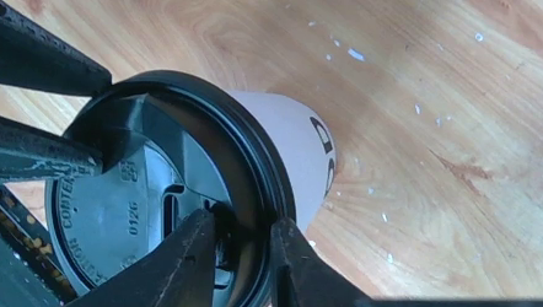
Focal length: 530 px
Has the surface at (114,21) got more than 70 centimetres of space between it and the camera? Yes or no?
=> No.
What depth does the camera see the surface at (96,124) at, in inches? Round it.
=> Roughly 7 inches from the viewpoint.
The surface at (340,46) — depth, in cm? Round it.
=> The camera is 25 centimetres from the surface at (340,46).
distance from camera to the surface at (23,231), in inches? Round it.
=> It's about 14 inches away.
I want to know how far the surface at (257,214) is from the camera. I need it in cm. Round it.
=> That's 15 centimetres.
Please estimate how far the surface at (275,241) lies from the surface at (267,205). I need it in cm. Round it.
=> Straight line: 4 centimetres.
